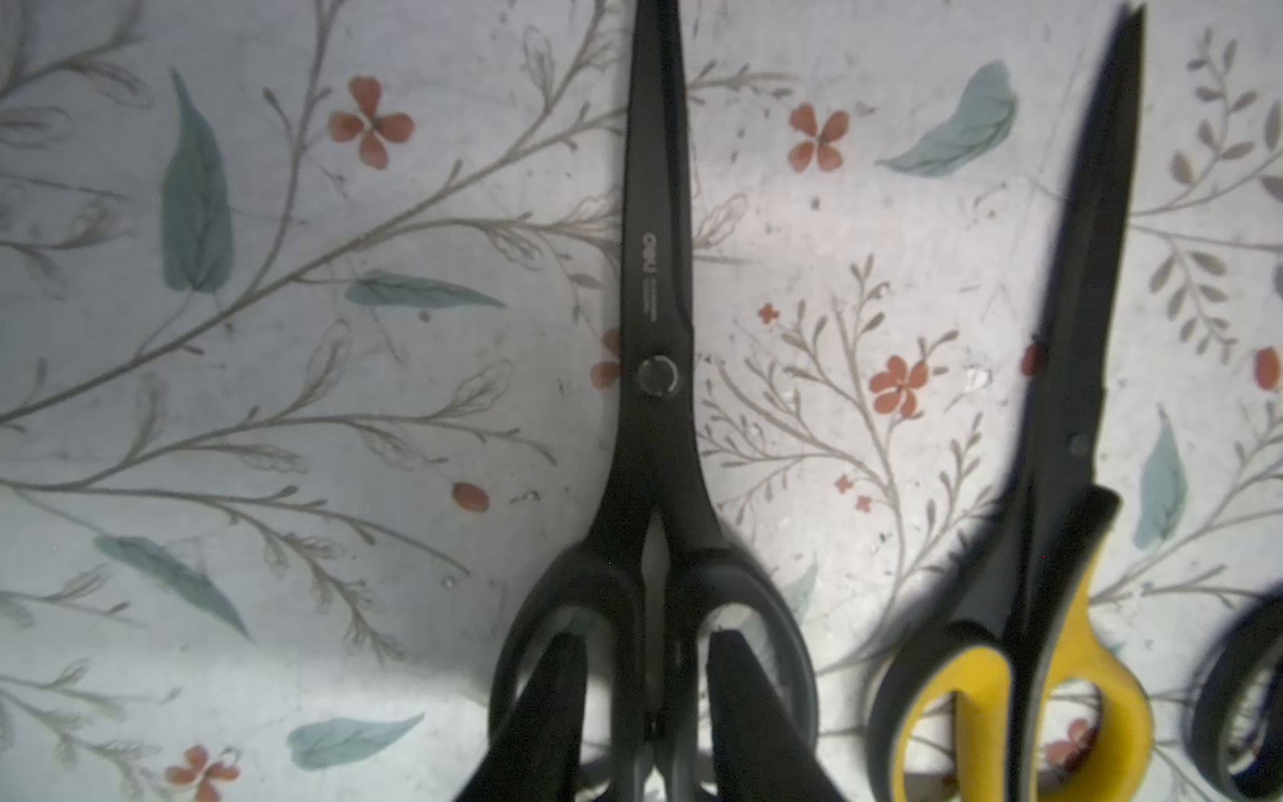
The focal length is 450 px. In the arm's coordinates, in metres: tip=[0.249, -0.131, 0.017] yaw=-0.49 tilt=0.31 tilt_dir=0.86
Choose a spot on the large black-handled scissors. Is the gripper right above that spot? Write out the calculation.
Large black-handled scissors: pixel (657, 480)
Going straight down, the gripper lands at: (641, 654)
Offset right in the picture ≈ 0.004 m
Offset up in the picture ≈ 0.035 m
Picture right, in the arm's axes = (cos(yaw), sin(yaw)) = (cos(-0.49), sin(-0.49)) = (0.882, -0.471)
Picture up, in the arm's axes = (-sin(yaw), cos(yaw)) = (0.471, 0.882)
Move = offset right * picture right + offset up * picture up = 0.004 * (0.882, -0.471) + 0.035 * (0.471, 0.882) = (0.020, 0.029) m
Goal = tip + move = (0.249, -0.131) + (0.020, 0.029) = (0.269, -0.102) m
Distance to move = sqrt(0.020^2 + 0.029^2) = 0.035 m
Lined up (within 0.02 m)? 0.035 >= 0.02, so no
